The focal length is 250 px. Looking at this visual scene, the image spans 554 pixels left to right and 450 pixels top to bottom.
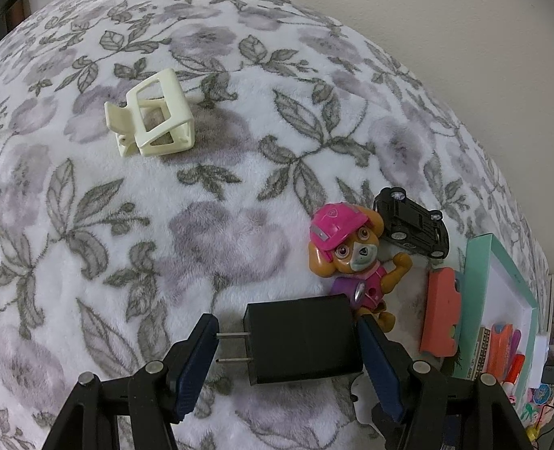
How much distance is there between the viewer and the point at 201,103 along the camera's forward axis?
15.4 centimetres

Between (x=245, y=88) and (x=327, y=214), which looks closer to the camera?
(x=327, y=214)

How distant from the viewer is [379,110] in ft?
0.623

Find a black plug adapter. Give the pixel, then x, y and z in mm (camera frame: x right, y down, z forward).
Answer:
[303, 339], at (11, 48, 97)

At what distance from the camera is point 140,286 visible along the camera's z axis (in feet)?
0.370

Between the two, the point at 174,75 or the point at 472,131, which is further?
the point at 472,131

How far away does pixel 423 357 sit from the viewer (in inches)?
5.88

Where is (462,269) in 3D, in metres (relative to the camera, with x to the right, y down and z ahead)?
(0.177, 0.037, 0.187)

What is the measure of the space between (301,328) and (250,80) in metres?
0.177

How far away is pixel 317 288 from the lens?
5.52 inches

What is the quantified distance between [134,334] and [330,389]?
117mm

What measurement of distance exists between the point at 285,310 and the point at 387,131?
0.586 ft

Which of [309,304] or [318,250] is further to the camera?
[318,250]

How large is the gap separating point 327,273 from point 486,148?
0.378m

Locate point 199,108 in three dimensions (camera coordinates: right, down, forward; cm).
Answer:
(-5.3, -8.1, 15.3)

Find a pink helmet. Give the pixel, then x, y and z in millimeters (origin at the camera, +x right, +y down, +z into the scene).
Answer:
[333, 225], at (27, 0, 119)

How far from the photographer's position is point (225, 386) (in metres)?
0.110

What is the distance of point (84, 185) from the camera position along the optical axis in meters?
0.116

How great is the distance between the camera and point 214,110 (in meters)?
0.155
